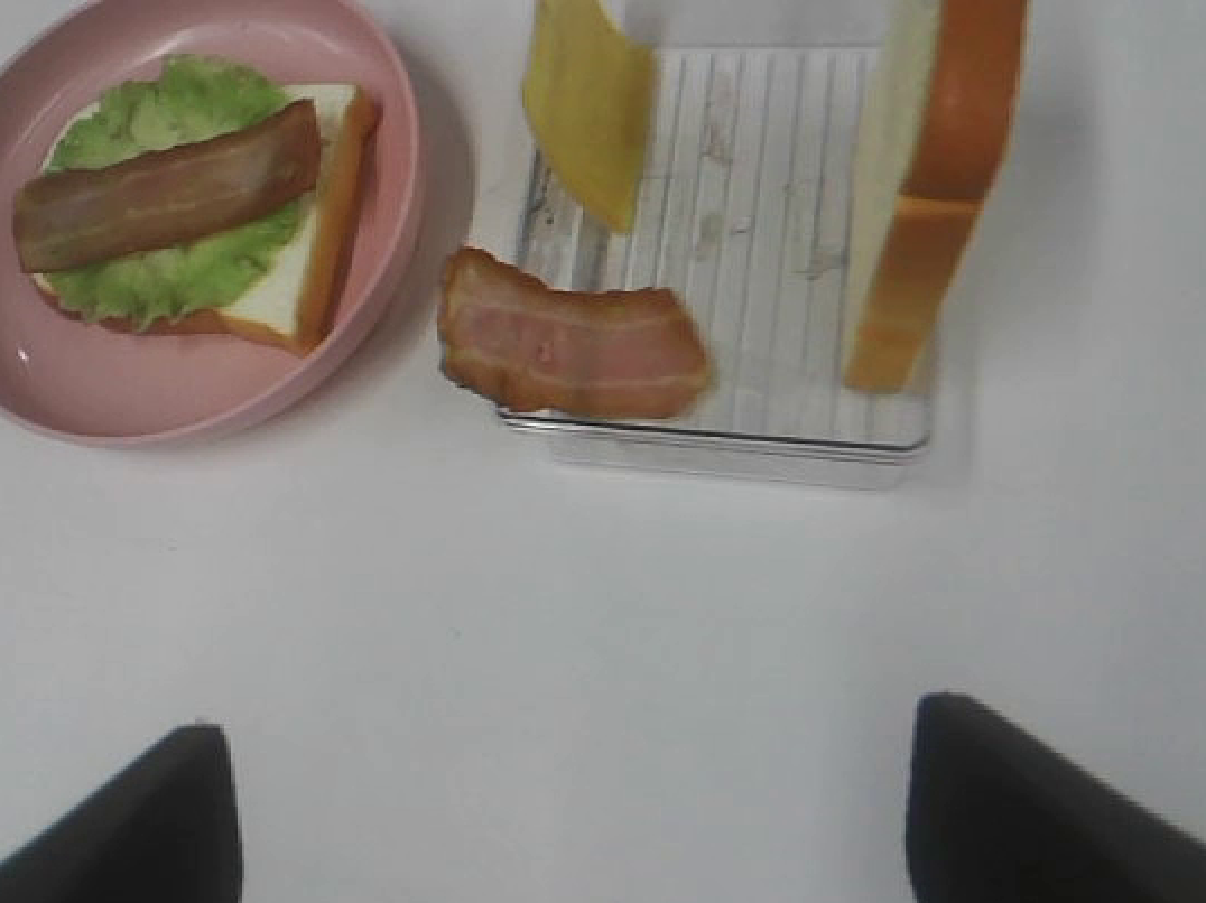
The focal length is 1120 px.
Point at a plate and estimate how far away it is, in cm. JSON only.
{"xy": [84, 382], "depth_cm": 43.2}
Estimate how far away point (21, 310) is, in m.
0.446
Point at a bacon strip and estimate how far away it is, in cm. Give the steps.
Pixel: (158, 200)
Endpoints: (17, 236), (319, 149)
Apparent span = √((319 − 17)² + (236 − 149)²) = 314 px
Physical span ≈ 12.4 cm
Distance from the camera = focal length × physical span ÷ apparent span = 1120 × 12.4 ÷ 314 = 44.2 cm
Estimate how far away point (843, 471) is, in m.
0.364
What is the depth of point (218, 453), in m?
0.420
